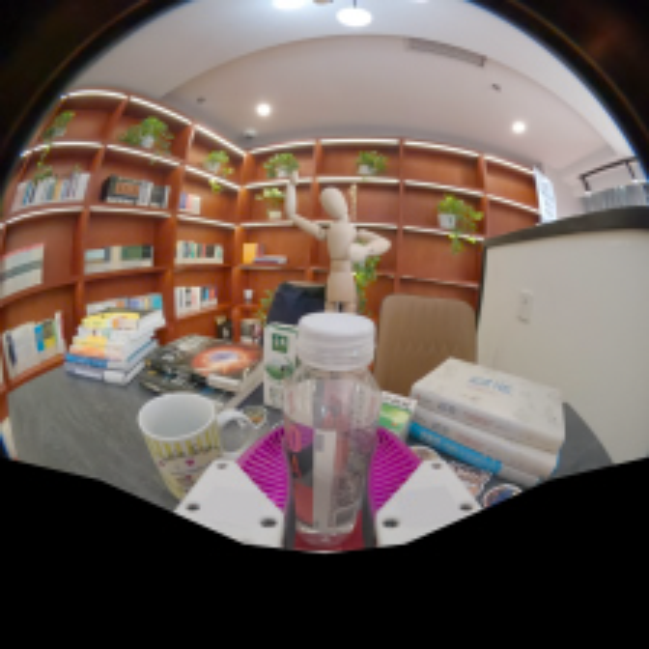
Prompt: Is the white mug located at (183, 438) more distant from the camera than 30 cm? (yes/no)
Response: no

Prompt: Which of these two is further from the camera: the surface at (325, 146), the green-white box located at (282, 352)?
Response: surface at (325, 146)

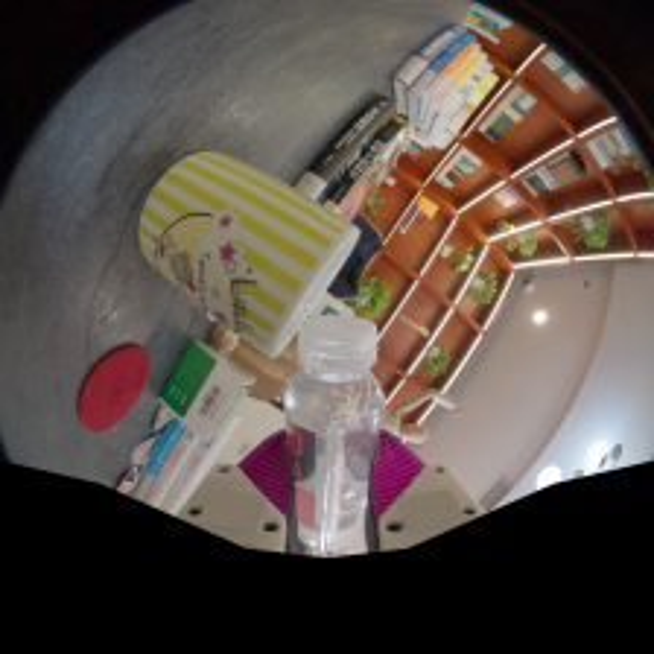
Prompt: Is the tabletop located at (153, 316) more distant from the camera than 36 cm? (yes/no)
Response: no

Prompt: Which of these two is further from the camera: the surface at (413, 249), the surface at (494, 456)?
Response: surface at (413, 249)

